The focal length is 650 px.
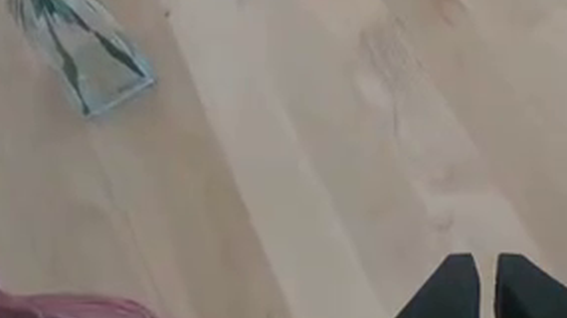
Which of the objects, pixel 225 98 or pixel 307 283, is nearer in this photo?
pixel 307 283

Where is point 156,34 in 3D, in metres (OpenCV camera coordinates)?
(-0.082, -0.083, 0.459)

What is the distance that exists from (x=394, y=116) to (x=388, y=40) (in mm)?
59

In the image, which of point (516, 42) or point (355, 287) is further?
point (516, 42)

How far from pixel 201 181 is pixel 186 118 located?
4.7 centimetres

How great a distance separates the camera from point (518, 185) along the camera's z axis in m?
0.363

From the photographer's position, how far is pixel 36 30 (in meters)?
0.384

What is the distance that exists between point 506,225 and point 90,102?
271mm

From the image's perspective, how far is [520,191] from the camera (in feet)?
1.186

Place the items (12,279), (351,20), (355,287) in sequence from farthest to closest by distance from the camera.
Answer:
(351,20) > (12,279) > (355,287)

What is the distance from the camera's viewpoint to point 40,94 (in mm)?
451

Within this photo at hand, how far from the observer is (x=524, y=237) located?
0.349 m

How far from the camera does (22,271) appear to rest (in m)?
0.396

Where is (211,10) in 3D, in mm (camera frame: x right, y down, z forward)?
(-46, -101, 461)

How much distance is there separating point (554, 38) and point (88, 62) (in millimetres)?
307

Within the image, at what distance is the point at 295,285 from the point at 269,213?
46 millimetres

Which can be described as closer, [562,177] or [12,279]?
[562,177]

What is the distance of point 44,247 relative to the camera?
0.401m

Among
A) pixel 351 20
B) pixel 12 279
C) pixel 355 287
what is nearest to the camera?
pixel 355 287

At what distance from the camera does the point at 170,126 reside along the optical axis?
16.67 inches

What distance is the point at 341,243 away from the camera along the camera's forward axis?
0.368m

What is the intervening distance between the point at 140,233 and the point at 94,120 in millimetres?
86

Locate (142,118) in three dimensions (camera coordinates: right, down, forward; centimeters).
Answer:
(-8.5, -2.5, 43.0)
